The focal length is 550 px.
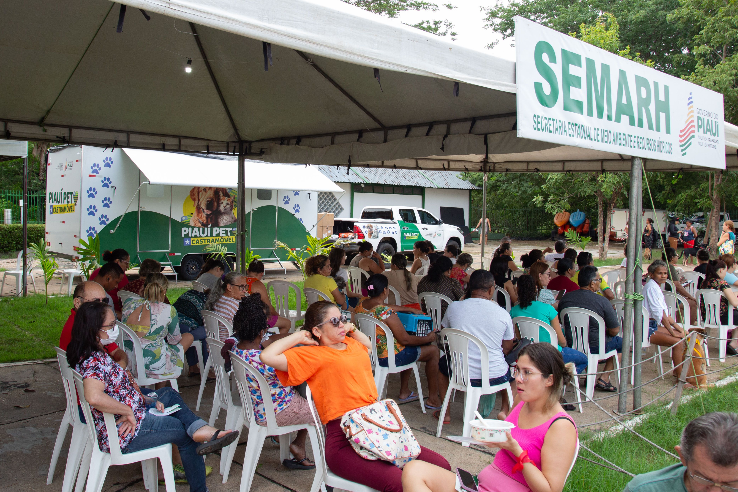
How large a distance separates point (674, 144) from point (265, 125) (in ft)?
14.9

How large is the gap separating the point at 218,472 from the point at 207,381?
6.39 feet

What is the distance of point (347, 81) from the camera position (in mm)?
5228

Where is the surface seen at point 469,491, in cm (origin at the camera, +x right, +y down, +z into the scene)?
(39, 96, 216)

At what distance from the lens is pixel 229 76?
5.57m

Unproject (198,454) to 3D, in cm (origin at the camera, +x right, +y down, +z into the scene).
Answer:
(-91, 112, 302)

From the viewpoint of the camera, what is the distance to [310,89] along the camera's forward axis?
5.57 meters

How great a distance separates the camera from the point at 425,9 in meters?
23.4

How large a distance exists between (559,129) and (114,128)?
18.1 feet

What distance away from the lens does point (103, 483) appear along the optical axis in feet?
9.78

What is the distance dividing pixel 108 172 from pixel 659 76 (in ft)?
31.8

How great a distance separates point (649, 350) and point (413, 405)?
3750 mm

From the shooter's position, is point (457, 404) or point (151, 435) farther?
point (457, 404)

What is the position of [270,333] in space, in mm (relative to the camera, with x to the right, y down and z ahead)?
(-679, 600, 3849)

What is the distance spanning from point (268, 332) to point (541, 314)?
2.18 metres

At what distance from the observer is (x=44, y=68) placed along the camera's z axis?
498 cm

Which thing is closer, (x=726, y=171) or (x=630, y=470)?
(x=630, y=470)

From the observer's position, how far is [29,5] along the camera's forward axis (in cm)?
393

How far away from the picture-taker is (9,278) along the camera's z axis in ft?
39.4

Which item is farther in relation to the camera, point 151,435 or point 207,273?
point 207,273

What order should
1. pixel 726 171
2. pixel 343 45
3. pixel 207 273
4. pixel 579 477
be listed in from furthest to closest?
1. pixel 726 171
2. pixel 207 273
3. pixel 579 477
4. pixel 343 45

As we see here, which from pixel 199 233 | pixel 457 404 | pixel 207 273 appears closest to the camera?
pixel 457 404

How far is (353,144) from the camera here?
6.85m
